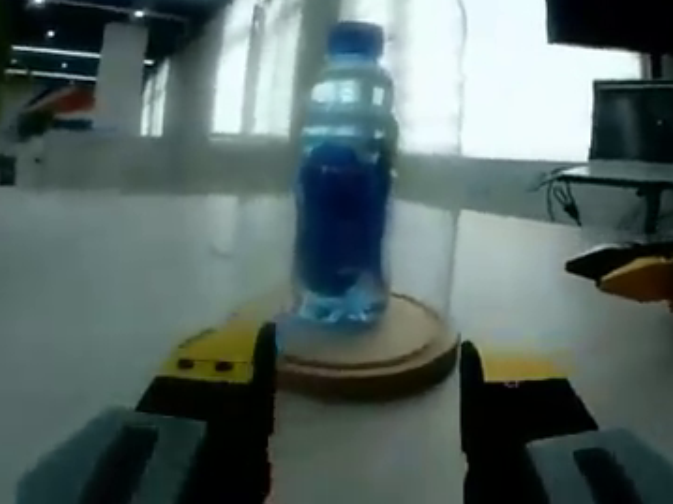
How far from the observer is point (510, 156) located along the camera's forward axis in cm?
141.4

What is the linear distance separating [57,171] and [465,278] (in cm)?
101.6

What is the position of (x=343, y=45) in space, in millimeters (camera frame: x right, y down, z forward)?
(3, -134, 235)

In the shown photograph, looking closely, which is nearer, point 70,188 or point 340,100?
point 340,100

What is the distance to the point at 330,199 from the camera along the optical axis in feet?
0.833

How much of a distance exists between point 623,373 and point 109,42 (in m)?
5.782

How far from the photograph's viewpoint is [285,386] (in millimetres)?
225

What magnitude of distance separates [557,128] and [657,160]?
0.533 metres

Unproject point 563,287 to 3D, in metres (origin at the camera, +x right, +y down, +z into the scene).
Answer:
(0.250, 0.051, 0.393)

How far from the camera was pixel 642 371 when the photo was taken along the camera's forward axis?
0.658 ft

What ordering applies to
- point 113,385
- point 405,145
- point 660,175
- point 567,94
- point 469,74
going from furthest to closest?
point 469,74, point 567,94, point 660,175, point 405,145, point 113,385

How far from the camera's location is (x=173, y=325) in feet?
0.953

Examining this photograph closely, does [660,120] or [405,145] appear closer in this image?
[405,145]

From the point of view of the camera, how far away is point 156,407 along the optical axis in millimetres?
77

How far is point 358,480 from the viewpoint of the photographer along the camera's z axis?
5.98 inches

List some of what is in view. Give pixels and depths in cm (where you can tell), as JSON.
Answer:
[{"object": "white tabletop", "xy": [17, 310]}, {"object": "blue Mizone bottle", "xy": [342, 178], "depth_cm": 24.9}, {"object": "clear glass dome cover", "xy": [370, 132]}]

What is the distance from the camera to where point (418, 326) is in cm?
28.1

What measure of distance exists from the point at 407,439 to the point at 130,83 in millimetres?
5600
